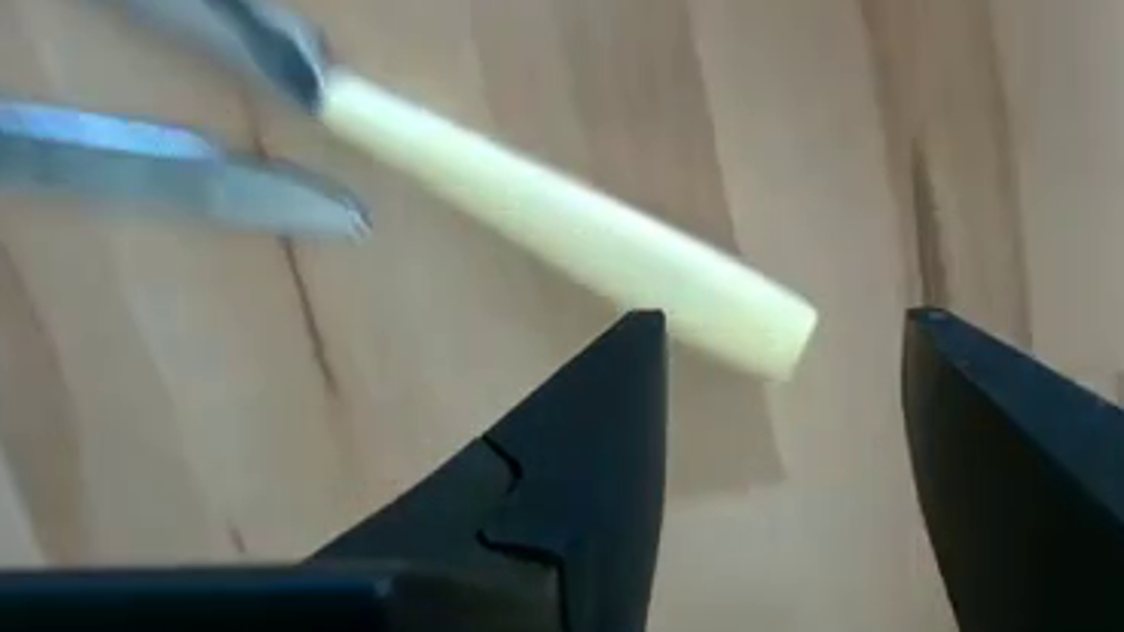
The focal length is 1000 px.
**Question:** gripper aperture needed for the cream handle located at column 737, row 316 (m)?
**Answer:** 0.017 metres

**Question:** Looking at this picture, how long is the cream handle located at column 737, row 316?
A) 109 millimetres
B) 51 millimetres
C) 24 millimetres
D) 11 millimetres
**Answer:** A

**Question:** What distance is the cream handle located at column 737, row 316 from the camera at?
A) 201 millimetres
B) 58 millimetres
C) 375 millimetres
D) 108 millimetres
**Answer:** A

